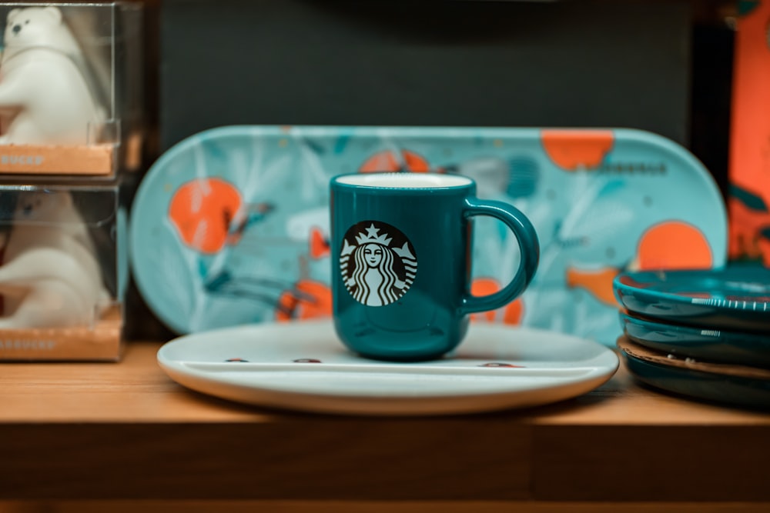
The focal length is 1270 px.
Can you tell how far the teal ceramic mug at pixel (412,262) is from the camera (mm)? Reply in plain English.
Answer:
From where the picture was taken, the teal ceramic mug at pixel (412,262) is about 723 mm away.
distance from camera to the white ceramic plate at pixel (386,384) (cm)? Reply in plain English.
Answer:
The range from the camera to the white ceramic plate at pixel (386,384) is 66.5 cm.
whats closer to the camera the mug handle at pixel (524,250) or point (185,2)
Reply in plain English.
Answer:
Depth-wise, of the mug handle at pixel (524,250) and point (185,2), the nearer is the mug handle at pixel (524,250).
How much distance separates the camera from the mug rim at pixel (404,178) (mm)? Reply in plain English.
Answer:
The range from the camera to the mug rim at pixel (404,178) is 766 mm.
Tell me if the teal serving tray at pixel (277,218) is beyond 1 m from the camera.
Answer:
No.
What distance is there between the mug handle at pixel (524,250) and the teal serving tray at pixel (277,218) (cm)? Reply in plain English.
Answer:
The Euclidean distance from the mug handle at pixel (524,250) to the teal serving tray at pixel (277,218) measures 19.3 cm.
